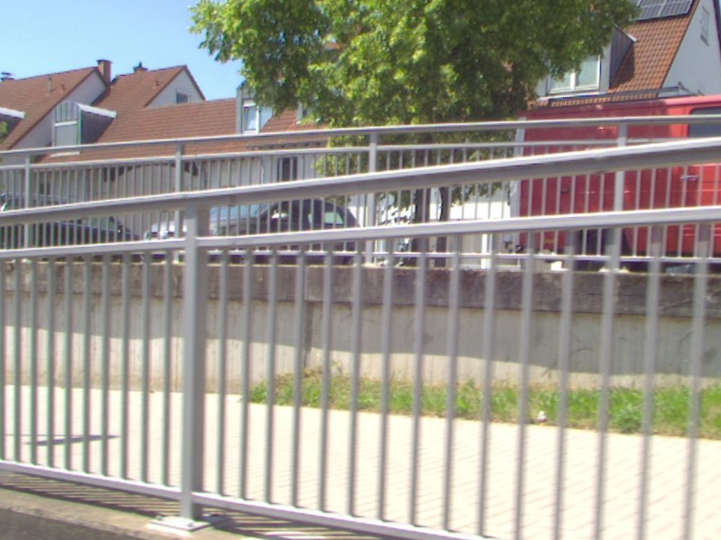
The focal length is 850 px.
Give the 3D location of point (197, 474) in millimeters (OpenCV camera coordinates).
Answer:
(-878, 1073, 4626)

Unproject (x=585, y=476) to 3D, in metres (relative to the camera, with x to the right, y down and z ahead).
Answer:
(1.26, 1.11, 4.57)

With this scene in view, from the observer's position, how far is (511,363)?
24.8ft

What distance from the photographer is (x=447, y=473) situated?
4.72 m

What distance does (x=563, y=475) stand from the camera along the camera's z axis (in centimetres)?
459

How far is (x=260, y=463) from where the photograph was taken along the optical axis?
200 inches

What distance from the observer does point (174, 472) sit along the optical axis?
463cm

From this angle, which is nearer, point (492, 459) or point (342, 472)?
point (342, 472)

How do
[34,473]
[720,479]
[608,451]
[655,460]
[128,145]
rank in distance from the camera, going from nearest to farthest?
[34,473] → [720,479] → [655,460] → [608,451] → [128,145]

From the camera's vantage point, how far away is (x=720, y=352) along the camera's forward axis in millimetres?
6848

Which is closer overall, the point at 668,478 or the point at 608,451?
the point at 668,478

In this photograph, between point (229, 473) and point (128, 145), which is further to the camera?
point (128, 145)

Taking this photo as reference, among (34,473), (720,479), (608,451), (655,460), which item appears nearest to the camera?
(34,473)

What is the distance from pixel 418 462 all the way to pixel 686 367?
3.12m

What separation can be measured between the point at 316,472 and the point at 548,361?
3.36m

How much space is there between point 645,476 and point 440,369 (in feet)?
11.5

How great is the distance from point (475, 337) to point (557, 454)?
8.46ft

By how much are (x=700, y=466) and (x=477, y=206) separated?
2546 cm

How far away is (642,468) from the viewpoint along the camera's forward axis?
475cm

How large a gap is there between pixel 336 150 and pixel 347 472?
4415 mm

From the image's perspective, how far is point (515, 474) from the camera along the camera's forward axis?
183 inches

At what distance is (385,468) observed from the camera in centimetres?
491

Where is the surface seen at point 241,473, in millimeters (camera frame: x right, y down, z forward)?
(-649, 1085, 4681)
